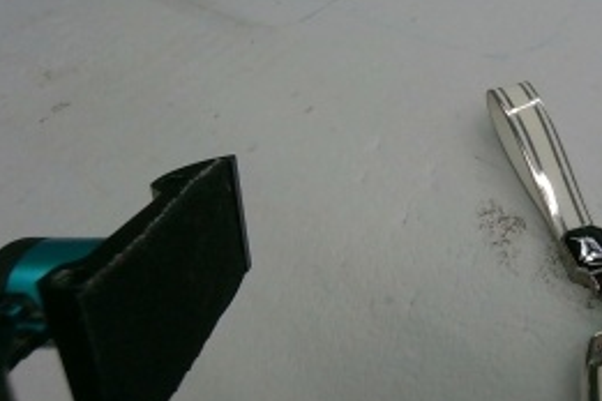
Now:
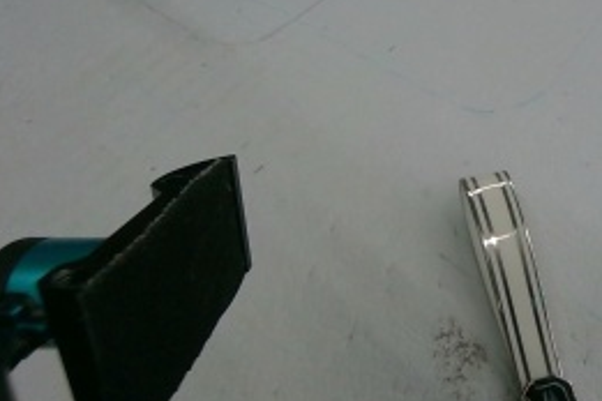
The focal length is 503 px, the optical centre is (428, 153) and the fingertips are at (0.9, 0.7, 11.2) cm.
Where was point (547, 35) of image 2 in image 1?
[547, 1]
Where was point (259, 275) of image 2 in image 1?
[318, 183]
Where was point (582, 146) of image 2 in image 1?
[588, 74]
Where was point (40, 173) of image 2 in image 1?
[118, 126]
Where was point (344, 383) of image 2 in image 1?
[404, 253]
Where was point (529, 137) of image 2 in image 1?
[541, 70]
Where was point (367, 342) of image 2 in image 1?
[420, 223]
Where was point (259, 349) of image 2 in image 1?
[325, 235]
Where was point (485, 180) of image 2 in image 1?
[511, 88]
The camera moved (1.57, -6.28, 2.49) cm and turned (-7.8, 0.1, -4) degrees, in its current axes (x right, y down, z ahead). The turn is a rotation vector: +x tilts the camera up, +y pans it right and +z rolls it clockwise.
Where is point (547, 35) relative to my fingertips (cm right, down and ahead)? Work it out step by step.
In image 1: (547, 1)
Lens distortion: small
Corrected for the turn = (547, 1) rotated by (7.8, -0.1, 4) degrees = (566, -68)
Shift in y = -68 - 35 = -103 px
Pixels from centre = -68 - 153 = -221 px
Depth = (focal length * move down - pixels from centre * move ahead) / shift = (503 * (-6.28) - (-221) * 2.49) / (-103) = (-3158.84 - (-550.29)) / (-103) = -2608.55 / (-103) = 25.3 cm
Right of the camera = (x - centre x) * depth / focal length = (547 - 428) * 25.3 / 503 = 6.0 cm
Down from the camera = (y - centre y) * depth / focal length = (35 - 153) * 25.3 / 503 = -5.9 cm
From the fingertips = (right, down, depth) - fingertips = (6.0, -5.9, 25.3) - (0.9, 0.7, 11.2) = (5.1, -6.6, 14.1) cm
Between the fingers? no
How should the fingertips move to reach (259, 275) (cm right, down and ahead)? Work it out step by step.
In image 1: (318, 183)
Lens distortion: small
Corrected for the turn = (318, 183) rotated by (7.8, -0.1, 4) degrees = (317, 107)
Shift in y = 107 - 275 = -168 px
Pixels from centre = 107 - 153 = -46 px
Depth = (focal length * move down - pixels from centre * move ahead) / shift = (503 * (-6.28) - (-46) * 2.49) / (-168) = (-3158.84 - (-114.54)) / (-168) = -3044.3 / (-168) = 18.1 cm
Right of the camera = (x - centre x) * depth / focal length = (259 - 428) * 18.1 / 503 = -6.1 cm
Down from the camera = (y - centre y) * depth / focal length = (275 - 153) * 18.1 / 503 = 4.4 cm
From the fingertips = (right, down, depth) - fingertips = (-6.1, 4.4, 18.1) - (0.9, 0.7, 11.2) = (-7.0, 3.7, 6.9) cm
Between the fingers? no
